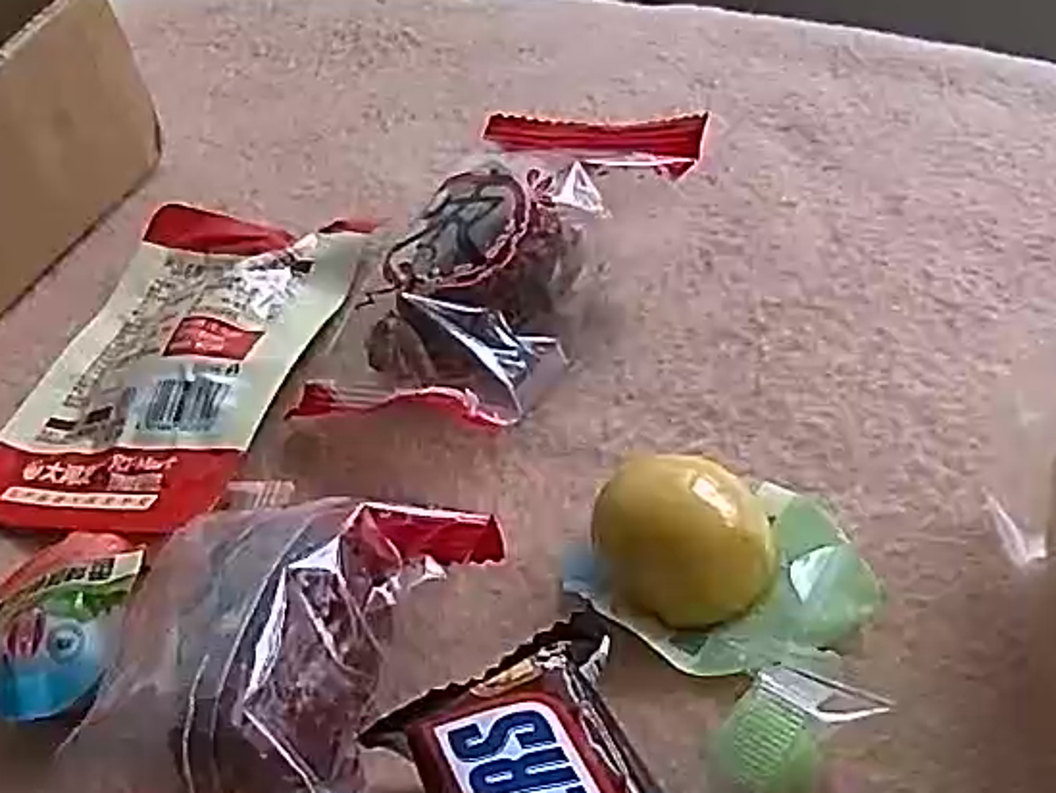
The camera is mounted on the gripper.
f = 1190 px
Using the wrist camera's axes, express the position of the round jelly cup at (54, 632) relative to the yellow ball candy at (679, 539) as left/right, up/down and forward/back distances.
A: right: 0.10 metres, down: 0.02 metres and forward: 0.00 metres
B: left: 0.10 metres, down: 0.02 metres and forward: 0.00 metres
B
Is the width of the yellow ball candy at (679, 539) larger than 0.06 metres?
A: No
B: Yes
A
